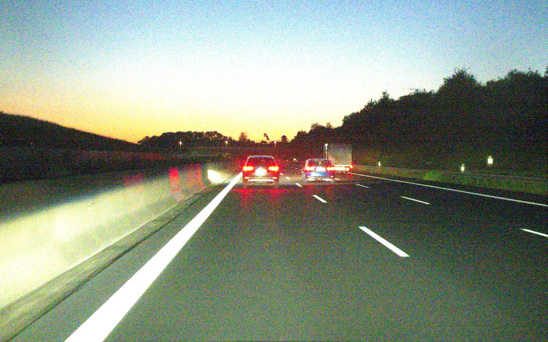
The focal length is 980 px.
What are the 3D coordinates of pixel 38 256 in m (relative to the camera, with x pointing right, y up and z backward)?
(-2.74, -1.05, -11.50)

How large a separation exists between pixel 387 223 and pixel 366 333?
46.0 feet

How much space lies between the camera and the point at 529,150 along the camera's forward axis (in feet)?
233

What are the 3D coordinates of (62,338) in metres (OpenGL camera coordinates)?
(-1.75, -1.42, -8.16)

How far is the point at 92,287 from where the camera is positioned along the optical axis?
37.4 ft

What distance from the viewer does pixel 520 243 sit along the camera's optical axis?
58.1 feet

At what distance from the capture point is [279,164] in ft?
146

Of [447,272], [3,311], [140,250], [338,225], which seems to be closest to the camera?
[3,311]

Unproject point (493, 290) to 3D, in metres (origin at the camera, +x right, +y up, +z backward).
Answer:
(2.56, -1.42, -11.33)

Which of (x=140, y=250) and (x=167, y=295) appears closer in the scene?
(x=167, y=295)

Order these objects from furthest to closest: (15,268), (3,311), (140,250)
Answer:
(140,250) > (15,268) > (3,311)

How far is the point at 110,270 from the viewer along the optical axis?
1339cm

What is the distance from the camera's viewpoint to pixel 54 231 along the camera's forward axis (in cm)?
1246

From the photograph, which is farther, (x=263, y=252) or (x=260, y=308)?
(x=263, y=252)

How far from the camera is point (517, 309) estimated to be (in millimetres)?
9962

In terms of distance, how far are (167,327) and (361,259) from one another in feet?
21.1

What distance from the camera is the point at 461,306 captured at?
10.1 m

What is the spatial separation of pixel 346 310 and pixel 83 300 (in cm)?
278

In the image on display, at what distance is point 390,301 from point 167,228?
1050 centimetres

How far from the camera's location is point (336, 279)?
40.7ft

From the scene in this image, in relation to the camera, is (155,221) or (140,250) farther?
(155,221)

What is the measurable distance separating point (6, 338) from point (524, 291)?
6.05 metres

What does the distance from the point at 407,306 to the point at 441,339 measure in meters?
1.89
